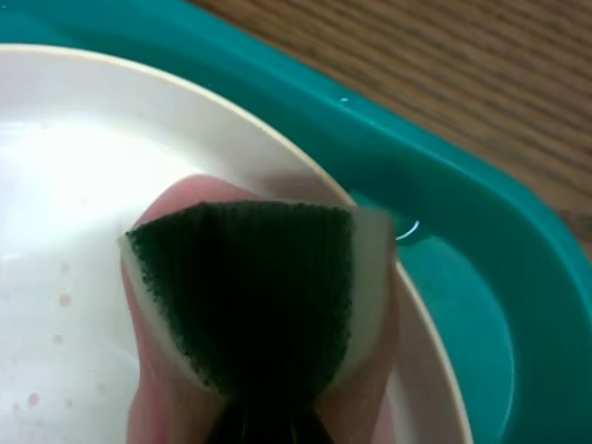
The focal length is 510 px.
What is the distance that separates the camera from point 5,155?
0.112m

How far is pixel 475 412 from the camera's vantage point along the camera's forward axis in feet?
0.368

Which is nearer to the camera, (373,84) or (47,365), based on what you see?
(47,365)

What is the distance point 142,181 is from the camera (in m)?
0.114

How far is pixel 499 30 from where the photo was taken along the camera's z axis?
13.4cm

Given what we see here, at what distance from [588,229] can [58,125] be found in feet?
0.420

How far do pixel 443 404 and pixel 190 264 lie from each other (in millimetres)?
58

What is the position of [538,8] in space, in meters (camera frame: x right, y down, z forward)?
(0.062, -0.055, 0.135)

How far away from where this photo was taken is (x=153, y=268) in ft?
0.321

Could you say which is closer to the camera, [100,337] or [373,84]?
[100,337]

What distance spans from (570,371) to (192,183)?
0.090 m

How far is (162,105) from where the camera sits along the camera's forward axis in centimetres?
10.8

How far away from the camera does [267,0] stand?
0.132m

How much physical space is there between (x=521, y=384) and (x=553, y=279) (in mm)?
24

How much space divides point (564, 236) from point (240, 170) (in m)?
0.069

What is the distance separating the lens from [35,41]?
122 mm

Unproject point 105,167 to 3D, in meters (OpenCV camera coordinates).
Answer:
(-0.044, -0.012, 0.114)

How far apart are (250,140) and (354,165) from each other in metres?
0.024

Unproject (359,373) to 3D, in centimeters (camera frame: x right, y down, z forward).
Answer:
(1.2, 3.0, 10.0)

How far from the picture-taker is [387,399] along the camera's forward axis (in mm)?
108
